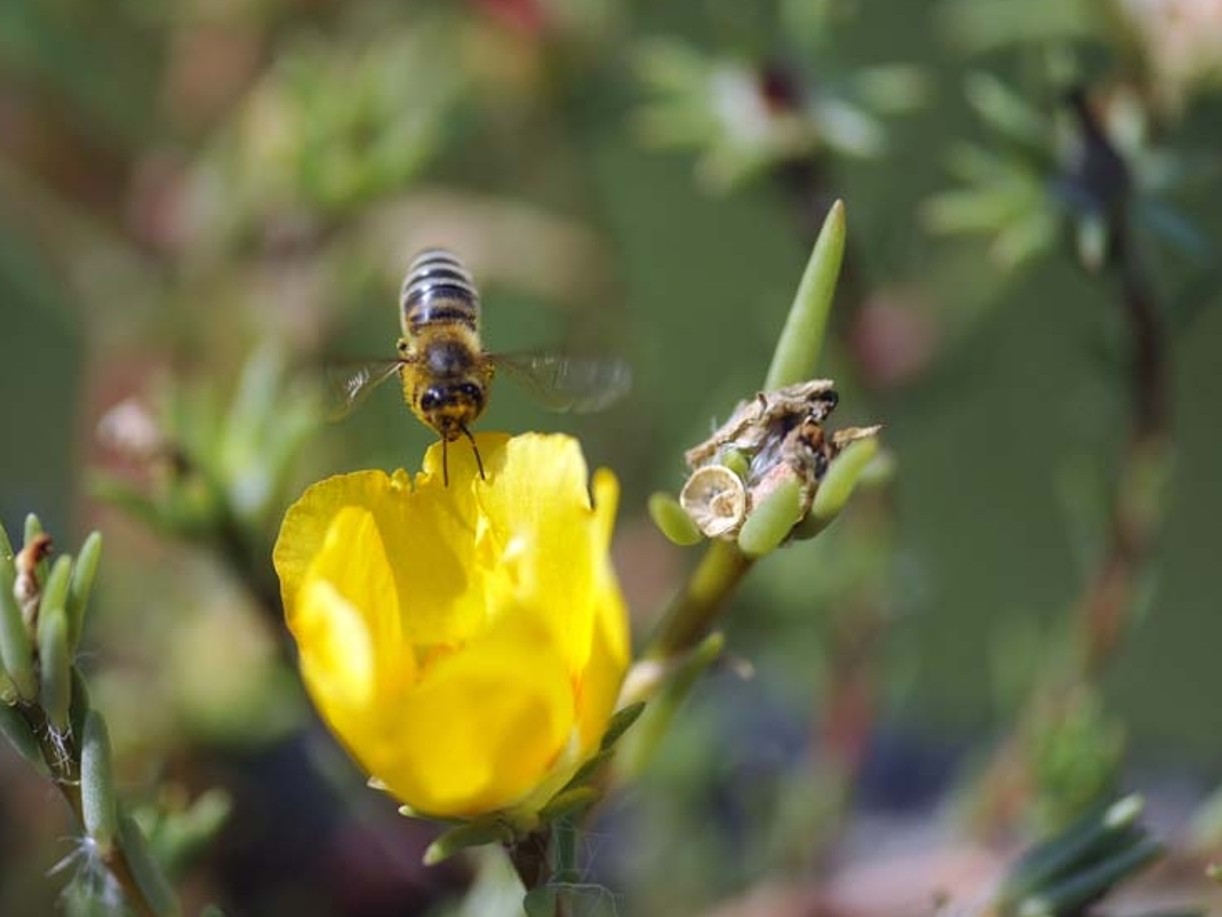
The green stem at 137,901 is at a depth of 6.2in.
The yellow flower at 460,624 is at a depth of 6.3in.
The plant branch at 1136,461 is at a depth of 8.2in.
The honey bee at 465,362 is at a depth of 7.2in.
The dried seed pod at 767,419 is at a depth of 6.1in.
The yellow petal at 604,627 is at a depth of 5.7in.
